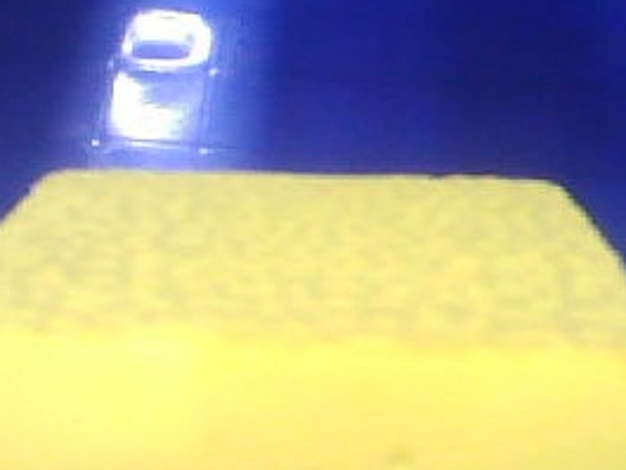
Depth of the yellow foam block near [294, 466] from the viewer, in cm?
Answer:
7.5 centimeters
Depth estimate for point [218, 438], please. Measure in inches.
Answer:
2.9 inches
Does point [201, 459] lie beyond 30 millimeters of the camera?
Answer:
Yes
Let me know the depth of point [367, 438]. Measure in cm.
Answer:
7.5 centimeters
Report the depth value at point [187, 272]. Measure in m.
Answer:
0.085 meters
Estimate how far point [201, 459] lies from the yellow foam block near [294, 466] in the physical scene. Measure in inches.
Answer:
0.2 inches
